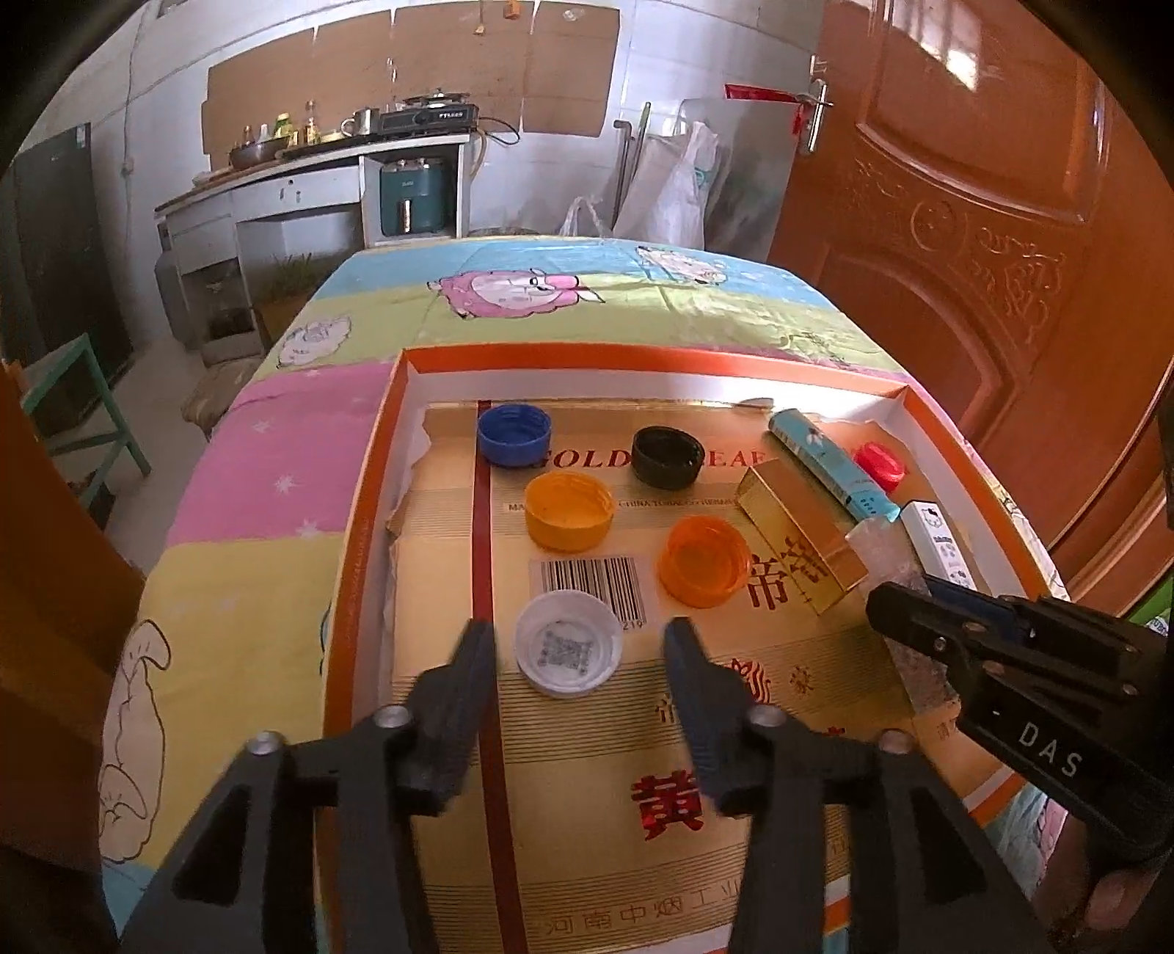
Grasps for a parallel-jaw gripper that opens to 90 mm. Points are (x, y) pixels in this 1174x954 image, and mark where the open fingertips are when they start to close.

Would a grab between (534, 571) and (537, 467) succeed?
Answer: Yes

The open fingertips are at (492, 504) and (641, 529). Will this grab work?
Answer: Yes

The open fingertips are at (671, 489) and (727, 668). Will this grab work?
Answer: Yes

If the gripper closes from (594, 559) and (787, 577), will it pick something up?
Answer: No

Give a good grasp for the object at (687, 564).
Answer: [[637, 529], [763, 611]]

